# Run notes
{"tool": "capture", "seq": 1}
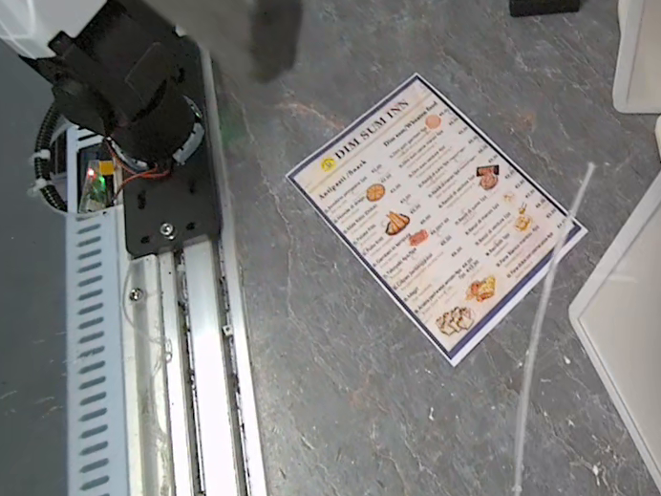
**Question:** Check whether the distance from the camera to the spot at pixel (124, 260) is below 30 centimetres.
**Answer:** no

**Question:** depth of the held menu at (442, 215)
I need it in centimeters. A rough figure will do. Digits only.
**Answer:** 52

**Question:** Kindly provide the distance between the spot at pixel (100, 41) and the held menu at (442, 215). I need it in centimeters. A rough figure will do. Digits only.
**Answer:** 26

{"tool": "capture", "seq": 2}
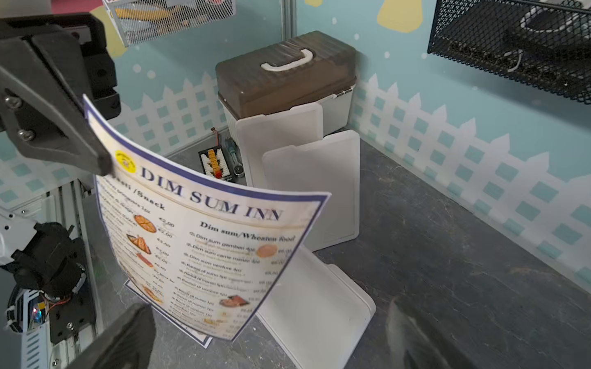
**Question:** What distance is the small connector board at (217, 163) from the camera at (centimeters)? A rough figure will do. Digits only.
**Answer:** 71

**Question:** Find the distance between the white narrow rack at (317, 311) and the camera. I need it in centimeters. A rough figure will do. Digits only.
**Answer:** 37

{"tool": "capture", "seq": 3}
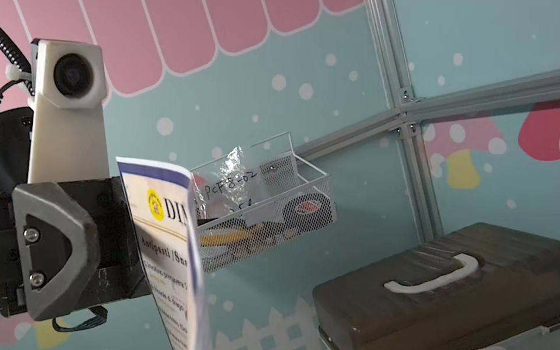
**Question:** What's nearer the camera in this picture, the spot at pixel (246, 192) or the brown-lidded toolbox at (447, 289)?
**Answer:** brown-lidded toolbox at (447, 289)

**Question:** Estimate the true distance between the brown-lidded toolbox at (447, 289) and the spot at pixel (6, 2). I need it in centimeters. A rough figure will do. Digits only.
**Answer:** 81

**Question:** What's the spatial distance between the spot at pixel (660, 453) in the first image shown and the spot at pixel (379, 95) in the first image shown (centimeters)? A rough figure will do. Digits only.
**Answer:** 36

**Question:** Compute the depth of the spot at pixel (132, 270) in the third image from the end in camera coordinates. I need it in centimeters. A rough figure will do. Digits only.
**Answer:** 57

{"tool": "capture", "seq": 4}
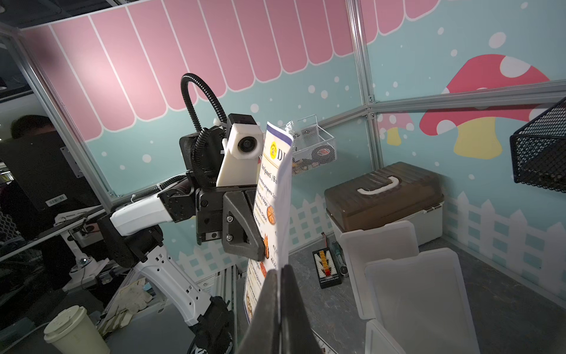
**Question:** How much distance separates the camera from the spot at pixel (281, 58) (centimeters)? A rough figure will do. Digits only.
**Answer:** 72

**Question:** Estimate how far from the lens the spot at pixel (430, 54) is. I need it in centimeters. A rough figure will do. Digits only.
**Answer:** 55

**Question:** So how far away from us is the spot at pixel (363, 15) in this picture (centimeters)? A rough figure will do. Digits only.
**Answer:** 72

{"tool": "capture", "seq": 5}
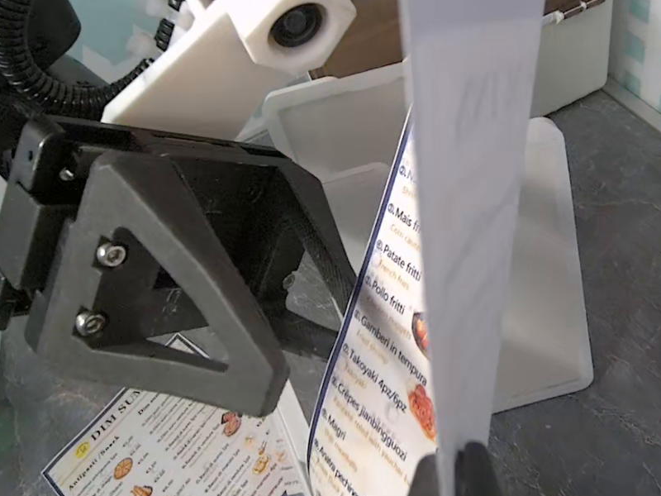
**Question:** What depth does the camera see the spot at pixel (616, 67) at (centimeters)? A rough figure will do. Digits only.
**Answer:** 62

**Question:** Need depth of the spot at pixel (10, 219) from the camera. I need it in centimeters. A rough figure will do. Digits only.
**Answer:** 20

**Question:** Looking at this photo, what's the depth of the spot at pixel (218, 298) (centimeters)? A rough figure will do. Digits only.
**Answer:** 16

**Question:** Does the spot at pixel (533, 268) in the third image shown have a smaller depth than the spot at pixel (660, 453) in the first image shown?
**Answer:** no

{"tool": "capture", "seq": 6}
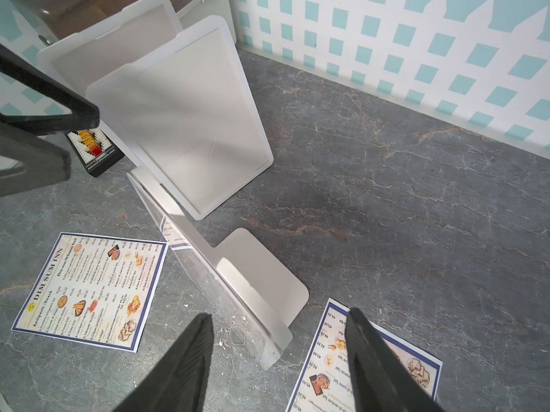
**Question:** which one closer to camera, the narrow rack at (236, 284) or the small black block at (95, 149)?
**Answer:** narrow rack

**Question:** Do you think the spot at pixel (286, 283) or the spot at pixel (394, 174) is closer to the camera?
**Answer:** spot at pixel (286, 283)

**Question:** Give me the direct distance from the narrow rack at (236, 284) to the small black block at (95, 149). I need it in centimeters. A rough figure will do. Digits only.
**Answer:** 47

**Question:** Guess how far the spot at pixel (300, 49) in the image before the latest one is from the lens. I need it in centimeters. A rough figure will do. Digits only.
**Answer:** 19

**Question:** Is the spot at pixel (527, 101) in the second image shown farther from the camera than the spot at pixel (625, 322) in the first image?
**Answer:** yes

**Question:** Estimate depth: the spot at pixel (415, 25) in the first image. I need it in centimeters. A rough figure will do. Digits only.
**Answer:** 60

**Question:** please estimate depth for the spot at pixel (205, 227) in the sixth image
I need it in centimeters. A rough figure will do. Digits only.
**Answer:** 39

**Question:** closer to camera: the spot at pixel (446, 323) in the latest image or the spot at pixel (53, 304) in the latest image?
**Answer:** spot at pixel (446, 323) in the latest image

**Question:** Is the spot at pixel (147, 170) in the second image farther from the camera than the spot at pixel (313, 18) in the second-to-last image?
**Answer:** no

